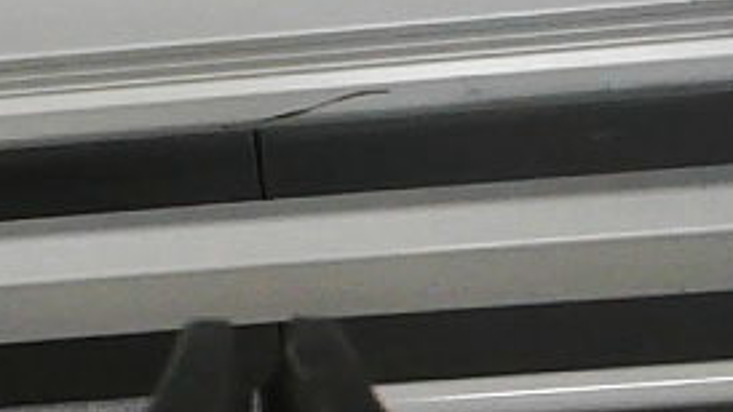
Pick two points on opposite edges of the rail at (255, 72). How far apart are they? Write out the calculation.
Real size ≈ 1.6 cm
Endpoints: (252, 36), (259, 118)
Size in the image = √((259 - 252)² + (118 - 36)²) = 82 px
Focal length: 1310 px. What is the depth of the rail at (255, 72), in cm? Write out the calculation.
Distance = focal length × real size / size in the image = 1310 × 1.6 / 82 = 25.6 cm
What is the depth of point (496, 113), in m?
0.244
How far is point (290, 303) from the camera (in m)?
0.267
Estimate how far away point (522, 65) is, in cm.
23.5
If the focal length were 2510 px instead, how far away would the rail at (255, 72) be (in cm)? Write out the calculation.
Distance = focal length × real size / size in the image = 2510 × 1.6 / 82 = 49.0 cm
